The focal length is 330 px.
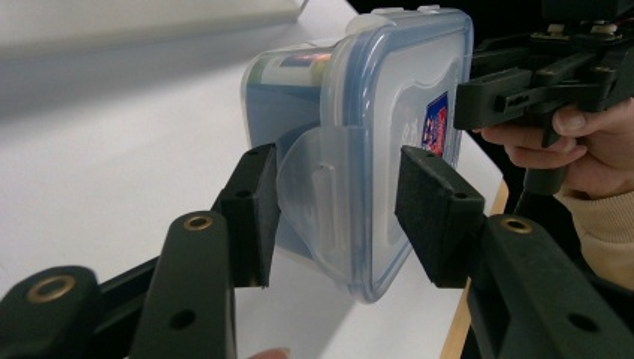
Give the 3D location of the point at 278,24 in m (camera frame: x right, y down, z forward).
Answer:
(-0.042, -0.168, 0.351)

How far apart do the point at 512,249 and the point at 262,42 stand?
31.0 centimetres

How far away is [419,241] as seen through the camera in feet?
0.312

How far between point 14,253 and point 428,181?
7.06 inches

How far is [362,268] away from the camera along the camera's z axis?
0.399ft

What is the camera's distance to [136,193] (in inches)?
7.35

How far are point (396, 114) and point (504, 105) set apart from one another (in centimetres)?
6.8

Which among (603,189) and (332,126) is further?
(603,189)

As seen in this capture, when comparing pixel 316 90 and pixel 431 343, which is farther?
pixel 431 343

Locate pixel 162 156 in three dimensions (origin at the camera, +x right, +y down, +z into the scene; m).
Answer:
(-0.099, -0.015, 0.207)

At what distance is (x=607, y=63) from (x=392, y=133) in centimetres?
12.5

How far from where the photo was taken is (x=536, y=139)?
0.689 ft

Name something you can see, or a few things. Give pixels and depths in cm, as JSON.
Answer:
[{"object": "container", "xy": [374, 121], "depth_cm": 10.6}]

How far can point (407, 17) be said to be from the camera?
12.6cm

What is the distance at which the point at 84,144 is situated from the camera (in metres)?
0.185

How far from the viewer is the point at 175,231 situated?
0.233 ft

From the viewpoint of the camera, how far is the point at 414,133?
0.150 m

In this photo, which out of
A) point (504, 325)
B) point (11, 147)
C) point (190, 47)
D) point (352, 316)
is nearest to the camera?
point (504, 325)
